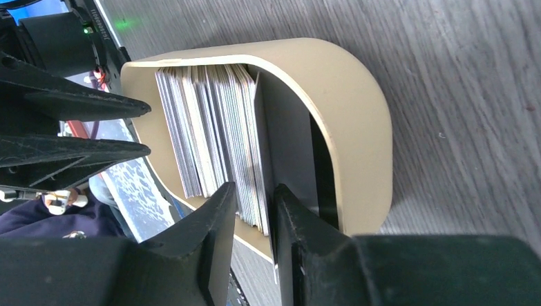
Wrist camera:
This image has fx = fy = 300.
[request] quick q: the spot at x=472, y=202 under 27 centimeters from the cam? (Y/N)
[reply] Y
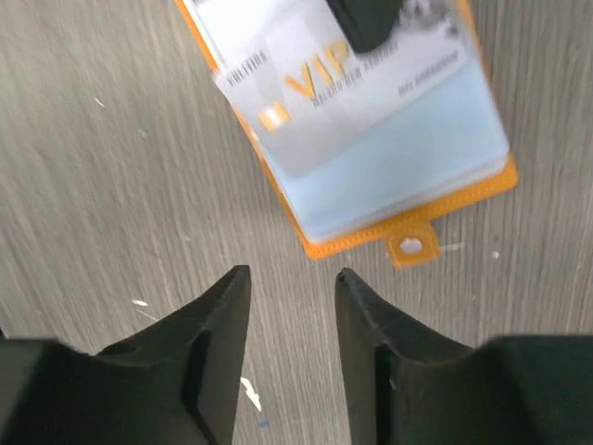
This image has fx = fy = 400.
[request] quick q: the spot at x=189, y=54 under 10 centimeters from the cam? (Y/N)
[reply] N
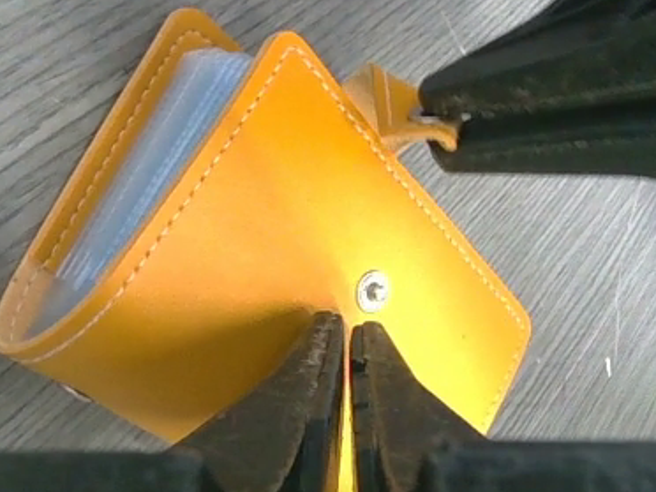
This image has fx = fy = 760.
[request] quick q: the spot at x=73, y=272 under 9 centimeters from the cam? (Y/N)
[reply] N
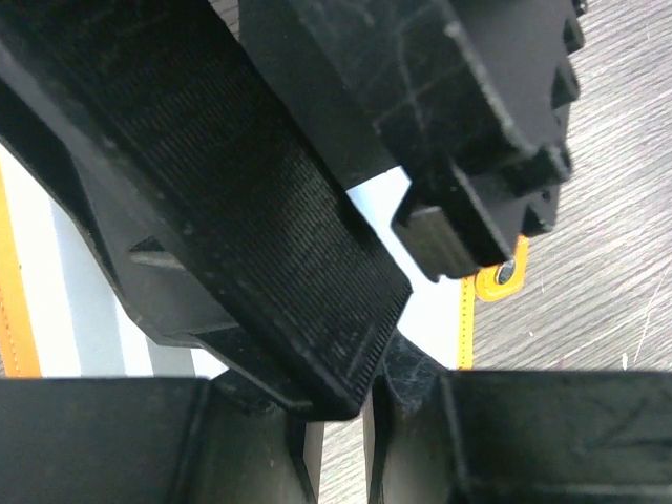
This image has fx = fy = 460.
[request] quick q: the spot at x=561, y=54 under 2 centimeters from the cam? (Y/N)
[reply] N
